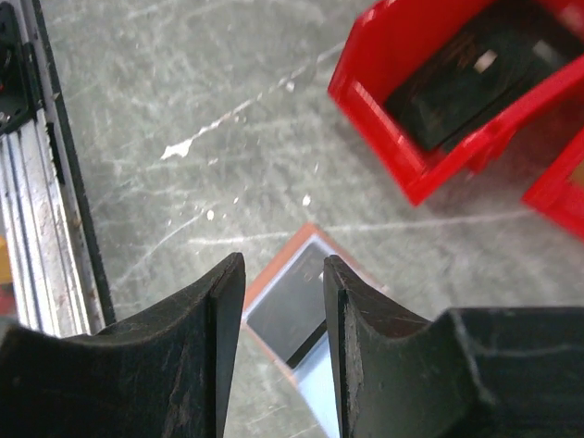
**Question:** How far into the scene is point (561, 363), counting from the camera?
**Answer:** About 3.1 cm

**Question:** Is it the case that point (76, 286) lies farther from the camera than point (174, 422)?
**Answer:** Yep

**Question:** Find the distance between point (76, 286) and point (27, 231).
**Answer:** About 10.7 cm

